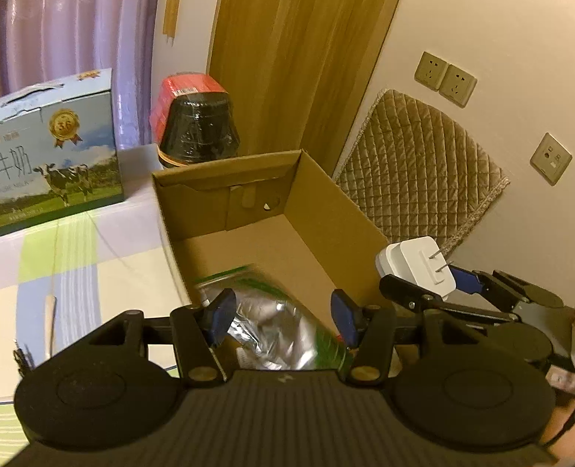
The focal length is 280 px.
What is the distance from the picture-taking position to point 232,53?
467mm

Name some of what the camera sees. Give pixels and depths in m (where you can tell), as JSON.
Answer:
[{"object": "wrapped black bowl", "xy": [199, 128], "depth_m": 0.341}, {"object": "open cardboard box", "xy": [327, 221], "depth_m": 0.371}, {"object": "worktop", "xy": [116, 258], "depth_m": 0.334}, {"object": "quilted cushion", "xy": [420, 169], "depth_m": 0.622}, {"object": "foil-and-green packet", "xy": [275, 325]}, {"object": "milk carton box", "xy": [56, 154], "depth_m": 0.271}]

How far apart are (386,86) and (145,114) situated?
108.8 cm

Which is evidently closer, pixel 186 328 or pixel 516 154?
pixel 186 328

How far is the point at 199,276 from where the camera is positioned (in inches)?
13.87

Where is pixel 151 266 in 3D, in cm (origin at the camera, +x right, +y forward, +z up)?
(-18.4, 34.3, -4.6)

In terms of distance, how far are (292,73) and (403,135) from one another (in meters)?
0.32

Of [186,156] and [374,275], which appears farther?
[186,156]

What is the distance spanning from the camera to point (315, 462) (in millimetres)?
36

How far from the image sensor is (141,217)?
391 millimetres

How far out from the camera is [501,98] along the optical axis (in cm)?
43.1

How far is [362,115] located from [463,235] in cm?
47.1

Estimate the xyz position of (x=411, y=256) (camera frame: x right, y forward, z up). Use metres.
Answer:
(0.097, 0.200, -0.019)

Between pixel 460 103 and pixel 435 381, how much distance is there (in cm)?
70.6

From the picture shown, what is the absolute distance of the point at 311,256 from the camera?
0.42 m

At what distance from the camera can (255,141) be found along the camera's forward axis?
0.68 m

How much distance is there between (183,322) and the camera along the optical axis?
0.09 meters

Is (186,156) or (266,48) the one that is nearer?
(186,156)
